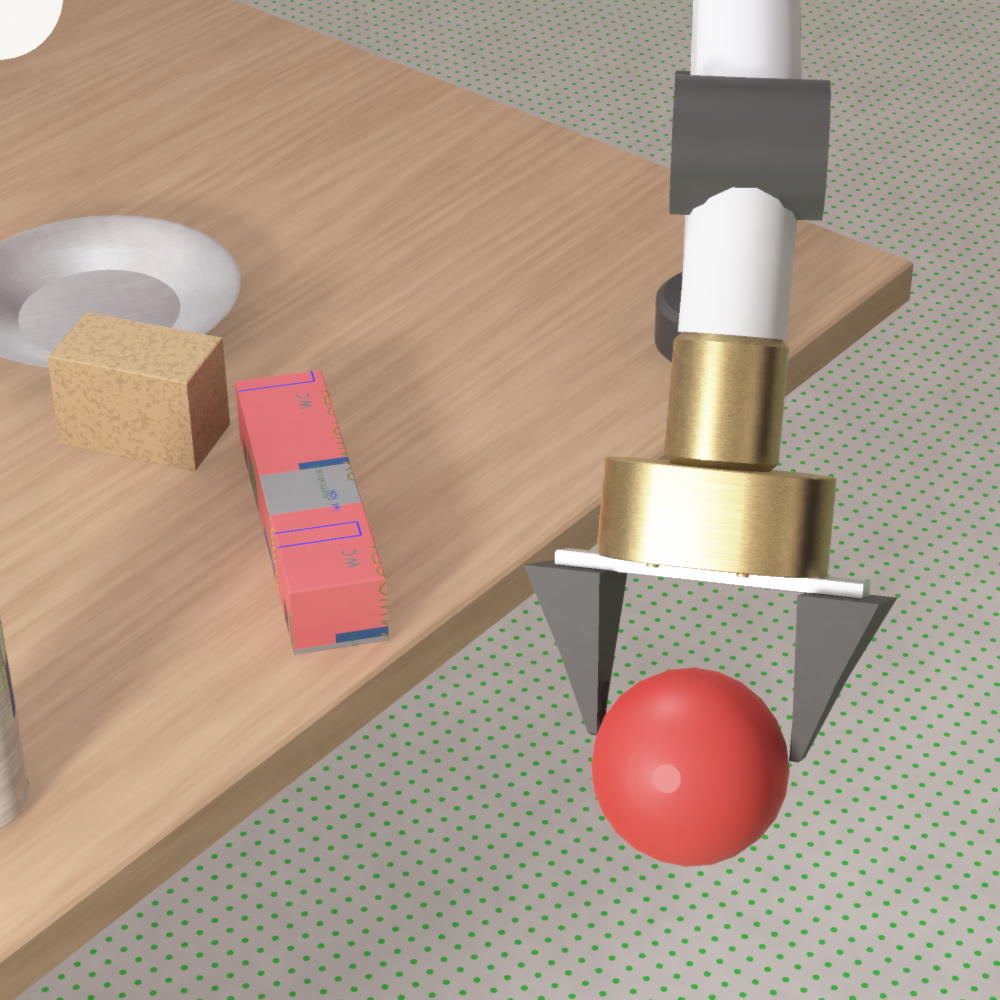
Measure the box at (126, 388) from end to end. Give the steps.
Physical size ≈ 9.7 cm
Endpoints: (50, 374), (228, 408)
Size in the image = √((228 − 50)² + (408 − 374)²) = 181 px
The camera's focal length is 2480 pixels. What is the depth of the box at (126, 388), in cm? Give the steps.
Depth = focal length × physical size / size in the image = 2480 × 9.7 / 181 = 132.9 cm
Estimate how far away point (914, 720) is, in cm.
214.1
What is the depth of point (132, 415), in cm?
132.1
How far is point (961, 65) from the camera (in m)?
3.114
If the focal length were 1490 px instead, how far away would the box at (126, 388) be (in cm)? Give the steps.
Depth = focal length × physical size / size in the image = 1490 × 9.7 / 181 = 79.9 cm
